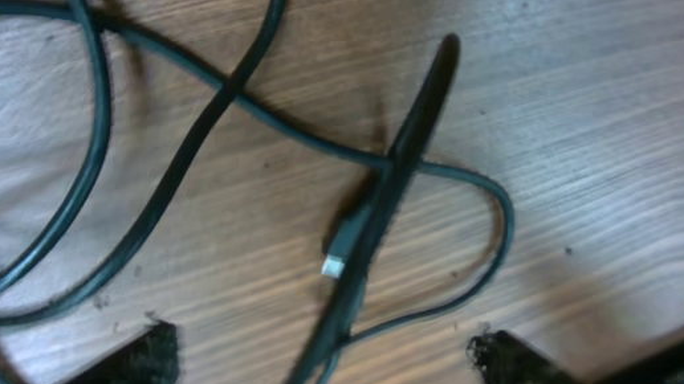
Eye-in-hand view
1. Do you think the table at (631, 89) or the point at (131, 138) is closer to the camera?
That would be the point at (131, 138).
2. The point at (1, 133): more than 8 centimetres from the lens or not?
Yep.
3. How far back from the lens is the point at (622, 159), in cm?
Looks like 24.2 centimetres.
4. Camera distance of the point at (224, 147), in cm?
Somewhere near 17.1 centimetres.
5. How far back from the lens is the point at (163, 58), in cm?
Close to 15.1 centimetres.
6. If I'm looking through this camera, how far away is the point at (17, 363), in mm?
It's 183 millimetres away.
